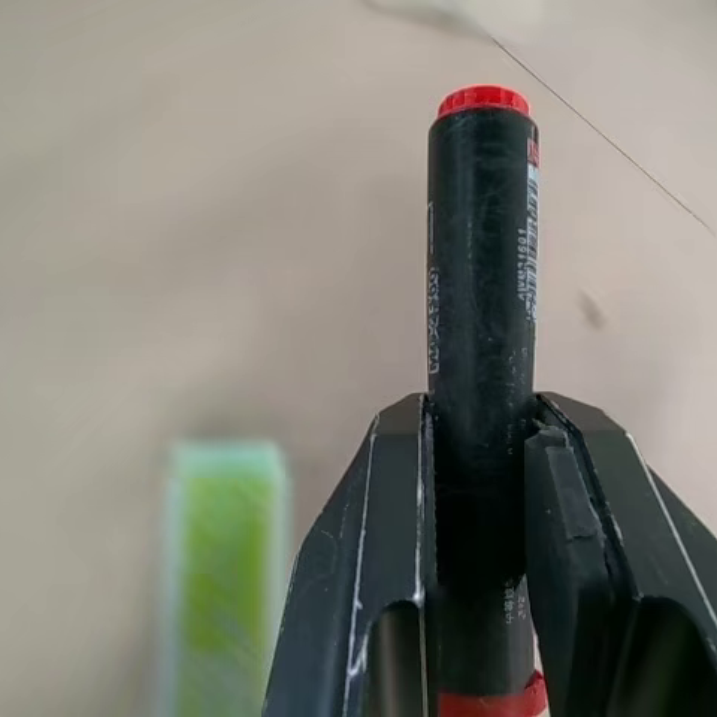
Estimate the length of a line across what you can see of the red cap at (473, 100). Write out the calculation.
True span ≈ 1.3 cm
Opposite edges: (442, 101), (526, 100)
Apparent span = sqrt((526 - 442)^2 + (101 - 100)^2) = 84 px
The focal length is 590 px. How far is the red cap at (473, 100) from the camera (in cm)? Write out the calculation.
Distance = focal length * true span / apparent span = 590 * 1.3 / 84 = 9.1 cm
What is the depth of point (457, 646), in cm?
8.5
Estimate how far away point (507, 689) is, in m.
0.085
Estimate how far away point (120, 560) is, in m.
0.121
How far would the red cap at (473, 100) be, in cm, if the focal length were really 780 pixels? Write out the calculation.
Distance = focal length * true span / apparent span = 780 * 1.3 / 84 = 12.1 cm
